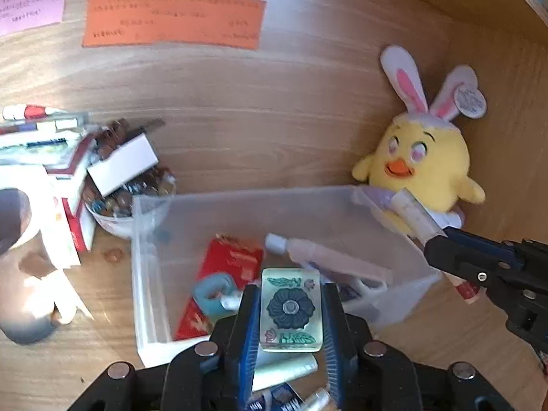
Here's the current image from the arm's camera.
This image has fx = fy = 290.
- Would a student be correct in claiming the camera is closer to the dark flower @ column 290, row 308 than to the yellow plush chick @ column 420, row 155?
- Yes.
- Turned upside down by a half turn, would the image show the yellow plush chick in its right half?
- No.
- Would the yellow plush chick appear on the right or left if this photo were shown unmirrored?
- Right.
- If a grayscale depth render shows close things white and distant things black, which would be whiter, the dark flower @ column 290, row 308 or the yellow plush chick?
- The dark flower.
